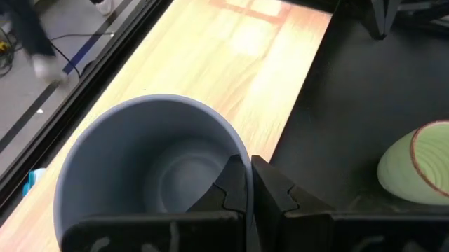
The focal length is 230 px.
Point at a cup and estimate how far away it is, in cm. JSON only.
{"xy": [149, 156], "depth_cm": 14.8}
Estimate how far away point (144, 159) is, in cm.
14.6
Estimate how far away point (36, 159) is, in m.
0.379
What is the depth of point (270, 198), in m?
0.067
